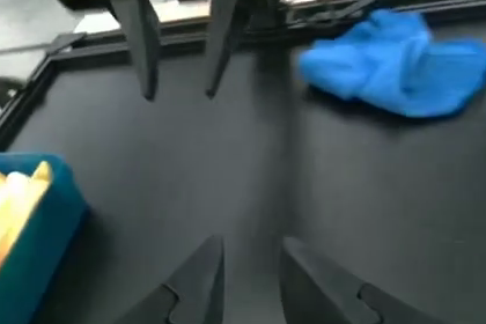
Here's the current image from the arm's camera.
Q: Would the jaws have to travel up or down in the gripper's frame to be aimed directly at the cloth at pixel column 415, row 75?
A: Up
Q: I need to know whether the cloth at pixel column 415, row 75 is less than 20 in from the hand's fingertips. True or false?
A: True
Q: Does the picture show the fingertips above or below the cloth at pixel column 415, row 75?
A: Below
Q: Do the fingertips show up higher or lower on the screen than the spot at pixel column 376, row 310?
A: Higher
